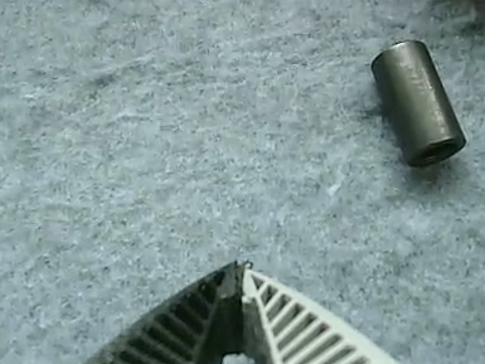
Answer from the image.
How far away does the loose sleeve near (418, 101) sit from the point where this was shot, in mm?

163 mm

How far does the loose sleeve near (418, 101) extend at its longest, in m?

0.04 m

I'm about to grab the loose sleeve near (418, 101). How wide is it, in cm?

2 cm

